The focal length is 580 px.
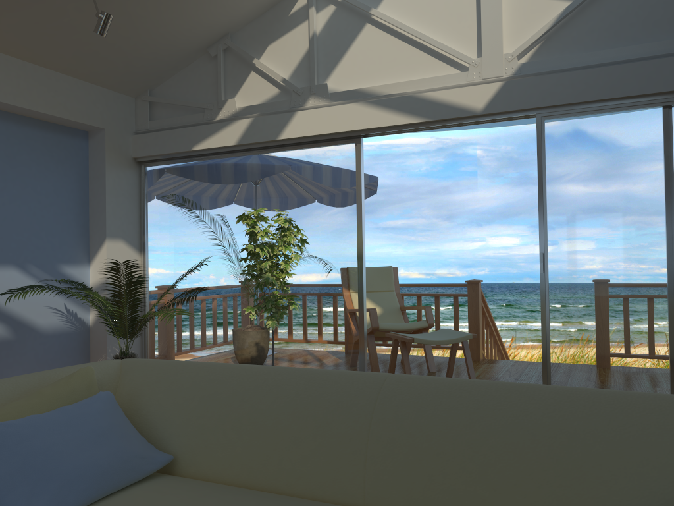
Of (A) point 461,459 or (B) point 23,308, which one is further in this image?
(B) point 23,308

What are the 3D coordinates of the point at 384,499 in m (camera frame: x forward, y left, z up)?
(1.61, -0.13, -0.68)

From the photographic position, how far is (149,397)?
6.73ft

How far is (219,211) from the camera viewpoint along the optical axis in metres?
5.00

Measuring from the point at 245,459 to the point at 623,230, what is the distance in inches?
112

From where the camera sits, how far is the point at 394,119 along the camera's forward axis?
13.8 feet

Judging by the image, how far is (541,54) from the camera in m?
3.87

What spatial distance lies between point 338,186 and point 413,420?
304cm

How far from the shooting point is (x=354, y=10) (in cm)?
445

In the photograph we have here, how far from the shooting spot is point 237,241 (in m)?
4.91

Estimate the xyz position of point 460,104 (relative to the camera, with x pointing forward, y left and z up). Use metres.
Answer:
(3.99, -0.84, 1.02)

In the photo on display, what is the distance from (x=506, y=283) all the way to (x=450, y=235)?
4.25 feet

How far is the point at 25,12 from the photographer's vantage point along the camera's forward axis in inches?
153

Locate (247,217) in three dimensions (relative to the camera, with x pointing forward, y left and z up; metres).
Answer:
(3.84, 0.59, 0.24)

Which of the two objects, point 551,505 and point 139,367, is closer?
point 551,505

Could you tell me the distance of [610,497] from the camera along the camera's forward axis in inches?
54.3

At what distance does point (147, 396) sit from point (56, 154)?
3436 millimetres

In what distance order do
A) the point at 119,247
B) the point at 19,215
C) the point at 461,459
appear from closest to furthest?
the point at 461,459 < the point at 19,215 < the point at 119,247

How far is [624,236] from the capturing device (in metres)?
3.62

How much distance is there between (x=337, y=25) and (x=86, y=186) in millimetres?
2535

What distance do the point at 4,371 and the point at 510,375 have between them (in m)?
4.10

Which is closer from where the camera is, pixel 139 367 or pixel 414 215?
pixel 139 367

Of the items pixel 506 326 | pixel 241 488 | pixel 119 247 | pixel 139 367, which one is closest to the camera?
pixel 241 488
